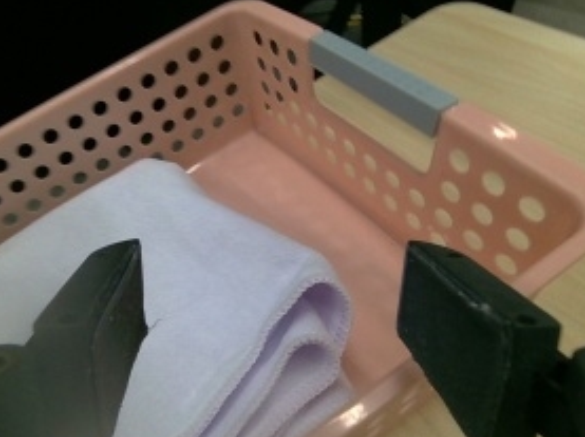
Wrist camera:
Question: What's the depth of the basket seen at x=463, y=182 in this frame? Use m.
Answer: 0.172 meters, roughly.

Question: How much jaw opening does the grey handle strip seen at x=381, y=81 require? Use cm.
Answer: Around 1.5 centimeters, I'd say.

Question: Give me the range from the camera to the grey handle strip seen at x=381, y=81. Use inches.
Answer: I'd estimate 7.3 inches.

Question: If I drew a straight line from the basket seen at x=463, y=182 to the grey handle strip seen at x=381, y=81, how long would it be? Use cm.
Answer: approx 5.2 centimeters

